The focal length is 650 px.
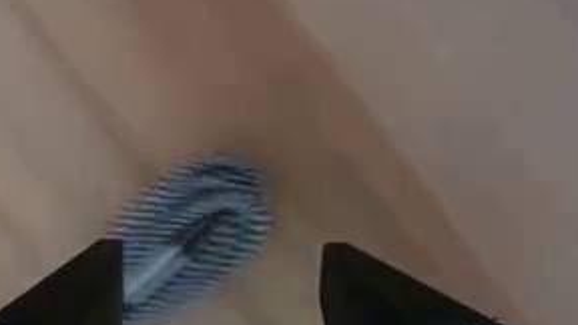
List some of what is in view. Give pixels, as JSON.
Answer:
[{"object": "lone grey USB-C cable", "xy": [195, 229]}]

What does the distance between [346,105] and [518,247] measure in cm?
5.0

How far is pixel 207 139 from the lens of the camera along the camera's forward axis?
0.508 ft

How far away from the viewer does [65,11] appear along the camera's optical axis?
152mm

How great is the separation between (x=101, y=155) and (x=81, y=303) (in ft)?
0.277

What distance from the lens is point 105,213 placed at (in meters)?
0.156

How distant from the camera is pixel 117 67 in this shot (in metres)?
0.153

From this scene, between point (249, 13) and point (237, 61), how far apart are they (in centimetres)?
1.1

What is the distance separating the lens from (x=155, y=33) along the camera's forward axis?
153mm

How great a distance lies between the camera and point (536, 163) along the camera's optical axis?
15.5 centimetres

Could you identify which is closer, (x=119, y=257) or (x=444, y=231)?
(x=119, y=257)

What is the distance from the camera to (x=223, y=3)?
5.98 inches

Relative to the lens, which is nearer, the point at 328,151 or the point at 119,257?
the point at 119,257

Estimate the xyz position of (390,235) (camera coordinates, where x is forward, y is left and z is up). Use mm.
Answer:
(157, -23, -17)

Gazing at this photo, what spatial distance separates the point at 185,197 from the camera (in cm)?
14.7

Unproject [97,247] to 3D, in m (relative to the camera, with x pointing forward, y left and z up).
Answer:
(0.097, 0.030, -0.013)

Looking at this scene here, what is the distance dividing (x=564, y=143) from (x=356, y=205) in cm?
4.7
